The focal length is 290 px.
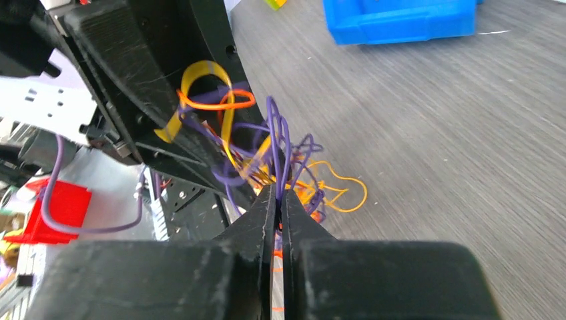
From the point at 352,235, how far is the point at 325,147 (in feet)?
0.364

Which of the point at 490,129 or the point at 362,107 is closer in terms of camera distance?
the point at 490,129

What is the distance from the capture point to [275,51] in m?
0.472

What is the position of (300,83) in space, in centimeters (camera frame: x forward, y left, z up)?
(41.5, -2.2, 11.1)

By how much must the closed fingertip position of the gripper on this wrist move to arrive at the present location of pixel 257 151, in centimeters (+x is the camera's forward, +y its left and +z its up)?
(1.8, 1.2, 2.2)

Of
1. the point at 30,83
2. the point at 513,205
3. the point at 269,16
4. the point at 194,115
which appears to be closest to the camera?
the point at 194,115

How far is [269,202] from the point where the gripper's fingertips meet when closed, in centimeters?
3.3

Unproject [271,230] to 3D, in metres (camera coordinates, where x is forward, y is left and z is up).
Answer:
(0.090, 0.004, -0.022)

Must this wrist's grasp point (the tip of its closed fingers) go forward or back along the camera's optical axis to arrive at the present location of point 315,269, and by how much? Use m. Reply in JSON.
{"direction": "back", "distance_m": 0.116}

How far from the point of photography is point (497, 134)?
0.262 metres

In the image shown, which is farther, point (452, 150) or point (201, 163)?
point (452, 150)

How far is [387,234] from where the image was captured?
0.925 ft

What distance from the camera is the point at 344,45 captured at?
398 millimetres

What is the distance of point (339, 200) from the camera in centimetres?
32.1

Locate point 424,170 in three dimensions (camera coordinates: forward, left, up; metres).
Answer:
(0.284, -0.139, -0.009)

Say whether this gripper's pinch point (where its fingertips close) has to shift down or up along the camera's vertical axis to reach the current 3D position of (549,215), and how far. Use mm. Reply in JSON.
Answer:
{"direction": "down", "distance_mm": 26}

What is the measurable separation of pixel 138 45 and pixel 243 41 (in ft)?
1.431

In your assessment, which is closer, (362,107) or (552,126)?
(552,126)

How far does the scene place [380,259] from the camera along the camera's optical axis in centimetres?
3.3

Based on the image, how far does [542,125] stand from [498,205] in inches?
3.13

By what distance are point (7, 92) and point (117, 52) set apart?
327 mm

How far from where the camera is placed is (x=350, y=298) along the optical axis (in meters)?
0.030

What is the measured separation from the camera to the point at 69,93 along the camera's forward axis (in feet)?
1.175

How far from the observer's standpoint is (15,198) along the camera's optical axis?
2.247 ft

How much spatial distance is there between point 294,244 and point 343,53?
1.208 ft

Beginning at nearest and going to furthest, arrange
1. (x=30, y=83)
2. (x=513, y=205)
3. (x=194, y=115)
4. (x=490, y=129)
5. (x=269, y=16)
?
(x=194, y=115) < (x=513, y=205) < (x=490, y=129) < (x=30, y=83) < (x=269, y=16)

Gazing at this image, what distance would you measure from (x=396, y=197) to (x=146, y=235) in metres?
0.395
